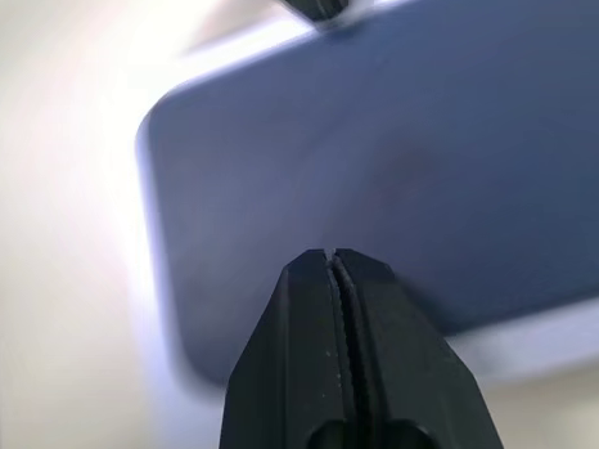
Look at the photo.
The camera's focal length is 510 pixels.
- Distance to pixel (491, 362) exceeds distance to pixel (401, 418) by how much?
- ~3.1 cm
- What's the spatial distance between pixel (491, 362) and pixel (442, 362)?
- ~2.9 cm
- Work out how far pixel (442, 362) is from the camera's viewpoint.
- ~6.6 cm
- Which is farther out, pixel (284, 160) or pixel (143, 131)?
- pixel (143, 131)
